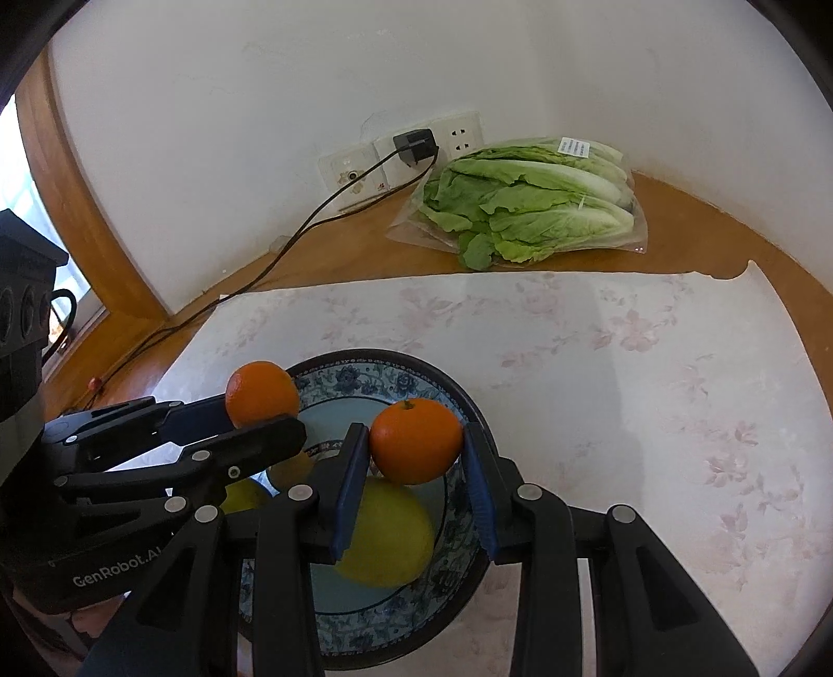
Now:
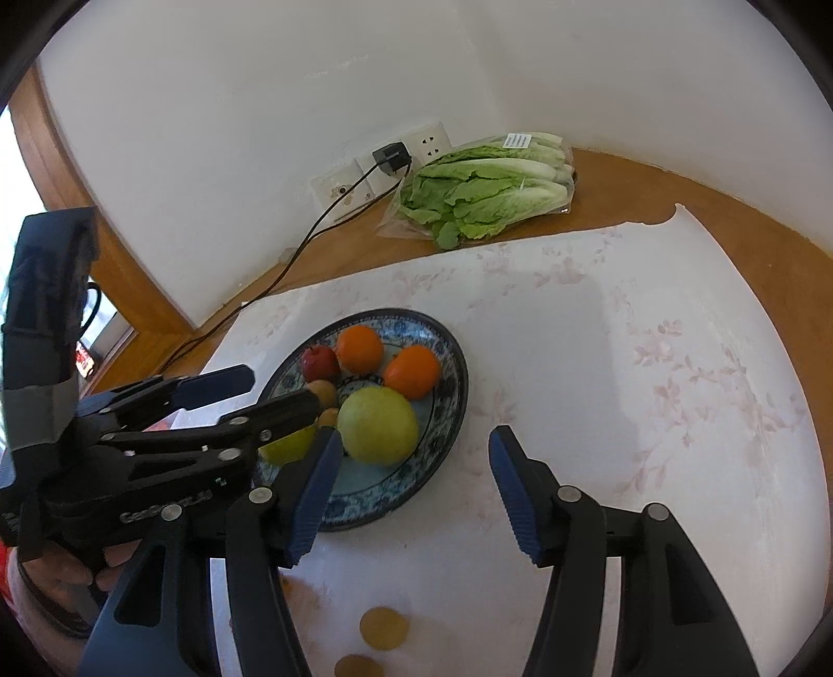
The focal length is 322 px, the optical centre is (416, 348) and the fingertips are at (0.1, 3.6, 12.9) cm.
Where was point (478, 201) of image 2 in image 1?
[524, 214]
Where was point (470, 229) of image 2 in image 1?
[508, 248]
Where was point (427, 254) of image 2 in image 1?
[448, 271]
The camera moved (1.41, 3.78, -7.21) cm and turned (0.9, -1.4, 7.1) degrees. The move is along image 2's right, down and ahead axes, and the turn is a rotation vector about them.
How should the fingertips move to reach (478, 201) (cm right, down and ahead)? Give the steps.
In image 1: (524, 214)
Lens distortion: significant, but it mostly cancels in the depth
Corrected for the turn = (524, 214) rotated by (-0.9, 1.4, -7.1) degrees = (515, 206)
Shift in x = 515 − 478 = 37 px
Pixels from centre = 515 − 416 = 99 px
Depth = (focal length × move right − pixels from centre × move ahead) / shift = (322 × 1.41 − 99 × (-7.21)) / 37 = (454.02 − (-713.79)) / 37 = 1167.81 / 37 = 31.6 cm
Right of the camera ≈ 6.6 cm
Down from the camera ≈ -15.7 cm
From the fingertips = (right, down, depth) − fingertips = (6.6, -15.7, 31.6) − (0.1, 3.6, 12.9) = (6.5, -19.3, 18.7) cm
If I closed now, would that point be between the fingertips? no
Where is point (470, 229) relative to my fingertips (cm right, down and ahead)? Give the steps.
In image 1: (508, 248)
Lens distortion: small
Corrected for the turn = (508, 248) rotated by (-0.9, 1.4, -7.1) degrees = (503, 242)
Shift in x = 503 − 470 = 33 px
Pixels from centre = 503 − 416 = 87 px
Depth = (focal length × move right − pixels from centre × move ahead) / shift = (322 × 1.41 − 87 × (-7.21)) / 33 = (454.02 − (-627.27)) / 33 = 1081.29 / 33 = 32.8 cm
Right of the camera ≈ 5.8 cm
Down from the camera ≈ -12.8 cm
From the fingertips = (right, down, depth) − fingertips = (5.8, -12.8, 32.8) − (0.1, 3.6, 12.9) = (5.7, -16.4, 19.9) cm
If I closed now, would that point be between the fingertips? no
